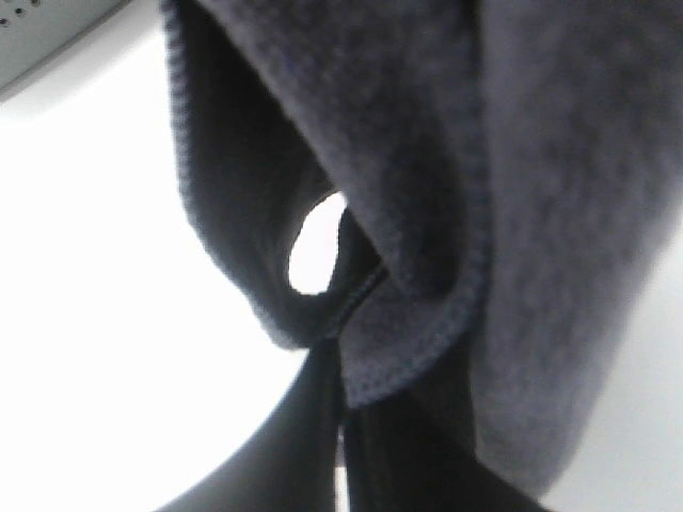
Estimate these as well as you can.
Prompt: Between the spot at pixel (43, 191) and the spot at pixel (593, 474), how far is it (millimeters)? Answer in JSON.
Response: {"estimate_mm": 255}

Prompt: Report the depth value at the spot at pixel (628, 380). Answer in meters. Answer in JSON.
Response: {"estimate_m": 0.19}

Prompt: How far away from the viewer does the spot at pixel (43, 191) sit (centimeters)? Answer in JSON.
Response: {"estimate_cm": 25}

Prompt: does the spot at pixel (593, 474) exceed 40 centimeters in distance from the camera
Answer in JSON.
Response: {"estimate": false}

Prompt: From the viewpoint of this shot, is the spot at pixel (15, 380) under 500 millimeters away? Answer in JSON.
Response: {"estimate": true}

